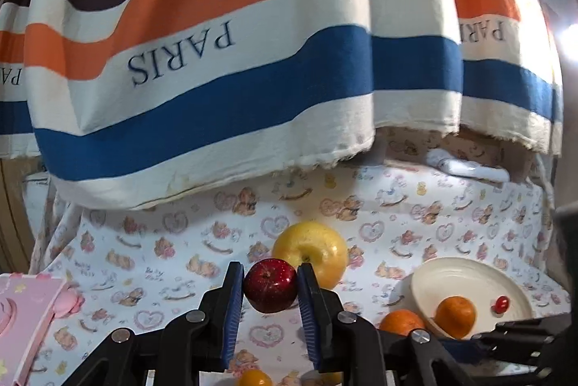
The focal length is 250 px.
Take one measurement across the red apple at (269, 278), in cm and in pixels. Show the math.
Actual size ≈ 2.7 cm
Edge pixels: (268, 258), (272, 313)
Apparent size = √((272 − 268)² + (313 − 258)²) = 55 px
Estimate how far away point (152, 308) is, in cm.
25.5
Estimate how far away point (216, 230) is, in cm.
32.2
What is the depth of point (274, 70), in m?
0.219
